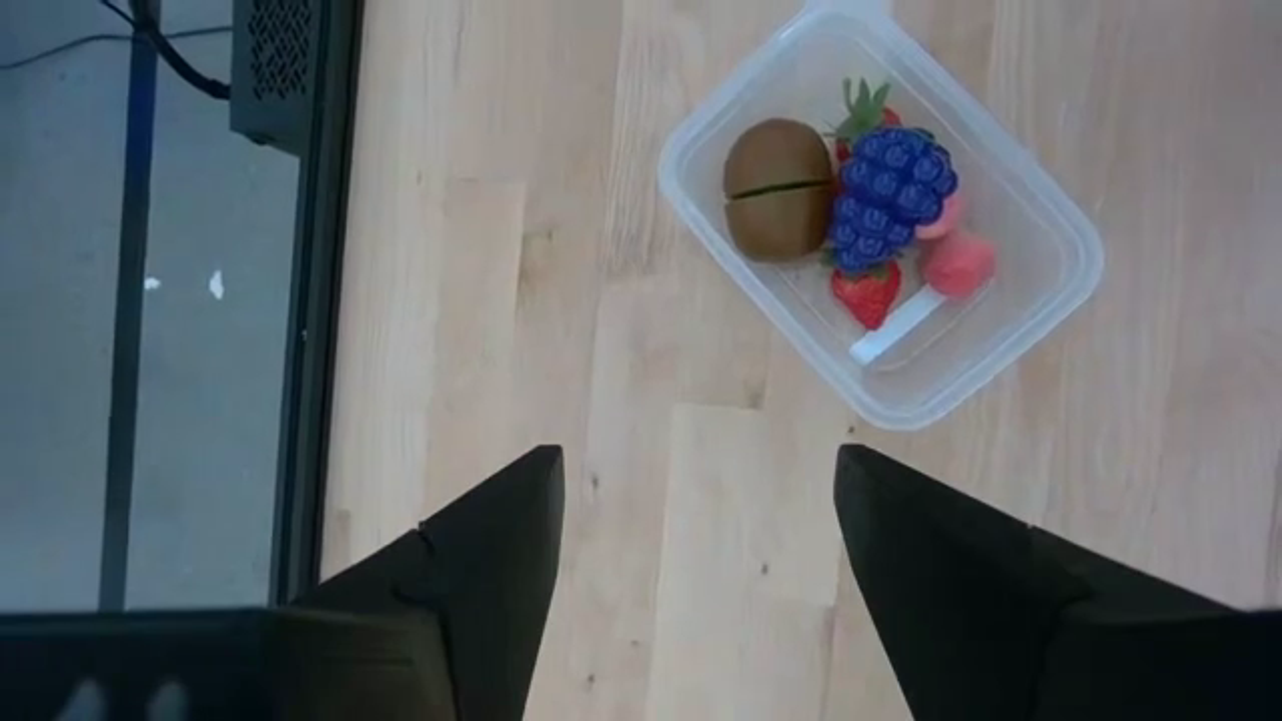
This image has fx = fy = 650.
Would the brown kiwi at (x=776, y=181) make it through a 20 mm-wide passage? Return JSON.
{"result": false}
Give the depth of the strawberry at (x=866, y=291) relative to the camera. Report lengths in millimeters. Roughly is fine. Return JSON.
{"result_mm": 298}
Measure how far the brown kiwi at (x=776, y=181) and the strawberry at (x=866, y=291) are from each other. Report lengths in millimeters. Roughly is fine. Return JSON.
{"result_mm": 65}
